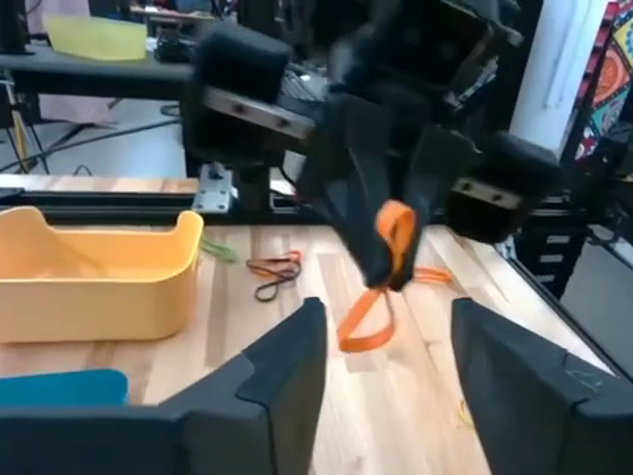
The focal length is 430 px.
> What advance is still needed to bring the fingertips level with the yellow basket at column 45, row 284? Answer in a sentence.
Measured along the approach axis, the fingertips are short of the yellow basket at column 45, row 284 by 21.5 centimeters.
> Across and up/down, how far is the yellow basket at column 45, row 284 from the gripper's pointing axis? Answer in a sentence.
Move the gripper 26.1 centimeters to the left and 9.5 centimeters down.
